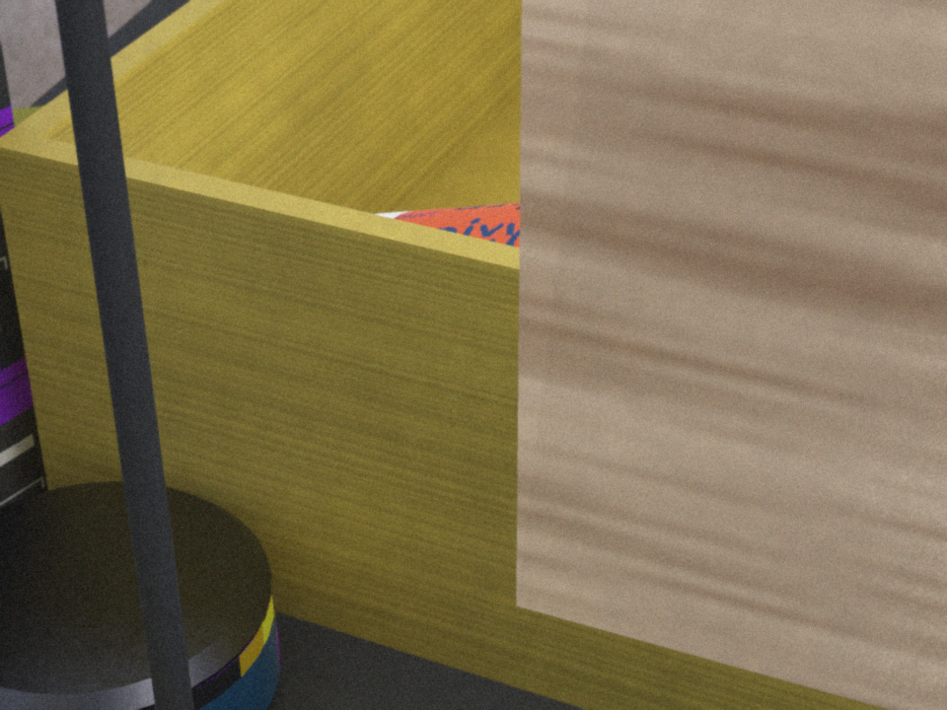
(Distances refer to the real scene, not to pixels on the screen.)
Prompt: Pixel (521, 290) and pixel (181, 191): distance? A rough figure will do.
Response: About 21 cm.

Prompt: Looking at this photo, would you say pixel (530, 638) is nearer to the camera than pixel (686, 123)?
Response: no

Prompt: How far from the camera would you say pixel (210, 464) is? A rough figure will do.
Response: I'd say 52 cm.

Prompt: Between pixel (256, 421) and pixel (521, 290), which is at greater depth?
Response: My answer is pixel (256, 421).

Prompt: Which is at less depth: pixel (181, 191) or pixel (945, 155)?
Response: I'd say pixel (945, 155).

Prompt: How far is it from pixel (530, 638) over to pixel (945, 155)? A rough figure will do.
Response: About 27 cm apart.

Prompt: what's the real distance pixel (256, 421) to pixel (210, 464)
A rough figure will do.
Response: I'd say 2 cm.

